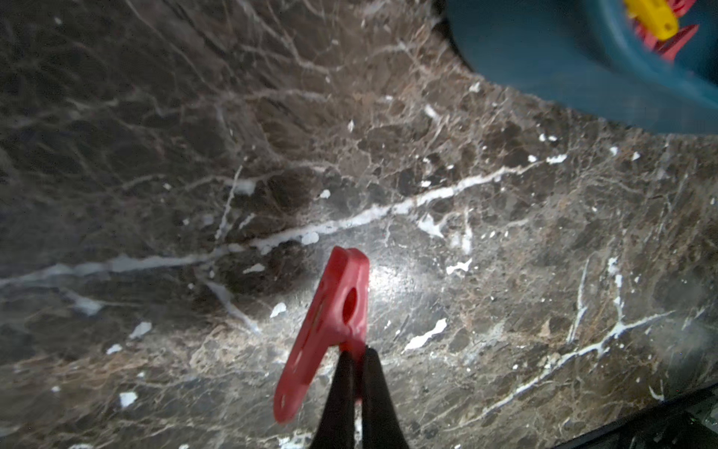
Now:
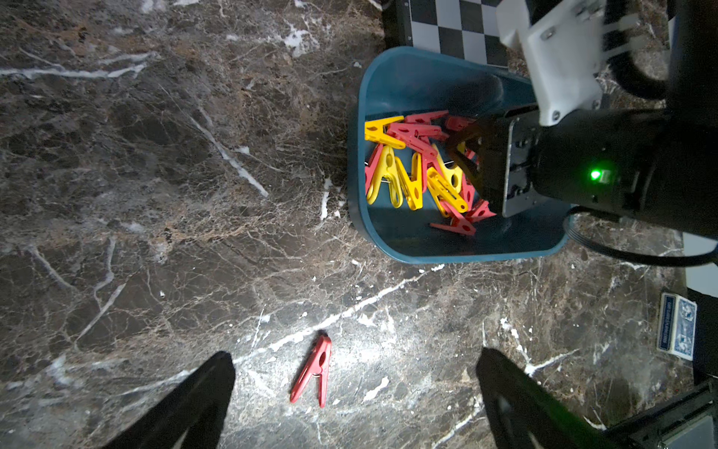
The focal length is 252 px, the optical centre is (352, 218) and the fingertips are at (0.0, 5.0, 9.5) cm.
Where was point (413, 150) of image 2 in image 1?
out of view
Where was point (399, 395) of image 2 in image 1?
[457, 346]
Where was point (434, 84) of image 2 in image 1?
out of view
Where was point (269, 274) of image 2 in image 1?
[255, 91]
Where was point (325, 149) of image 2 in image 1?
out of view
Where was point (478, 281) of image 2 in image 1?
[601, 196]
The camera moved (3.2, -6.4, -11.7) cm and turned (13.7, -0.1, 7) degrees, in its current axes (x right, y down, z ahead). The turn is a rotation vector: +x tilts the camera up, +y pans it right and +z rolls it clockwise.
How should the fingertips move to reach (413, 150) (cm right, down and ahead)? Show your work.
Same point in image 1: out of view, so can't triangulate
Estimated depth ≈ 27.8 cm
Right of the camera ≈ 6.7 cm
Down from the camera ≈ -7.0 cm
From the fingertips = (right, down, depth) - fingertips = (6.7, -7.0, 27.8) - (0.0, 5.0, 9.5) = (6.7, -12.0, 18.3) cm
Would the fingertips close on that exact spot? no
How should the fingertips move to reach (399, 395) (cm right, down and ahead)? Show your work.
Same point in image 1: (457, 346)
Lens distortion: small
With the camera's turn undone = (457, 346) rotated by (-13.7, 0.1, -7) degrees = (496, 417)
Disparity in x = 496 - 399 = 97 px
Pixels from centre = 496 - 352 = 144 px
Depth = (focal length * move right - pixels from centre * move ahead) / disparity = (252 * 3.2 - 144 * (-11.7)) / 97 = (806.4 - (-1684.8)) / 97 = 2491.2 / 97 = 25.7 cm
Right of the camera ≈ 4.8 cm
Down from the camera ≈ 17.0 cm
From the fingertips = (right, down, depth) - fingertips = (4.8, 17.0, 25.7) - (0.0, 5.0, 9.5) = (4.8, 12.0, 16.2) cm
Would the fingertips close on that exact spot? no
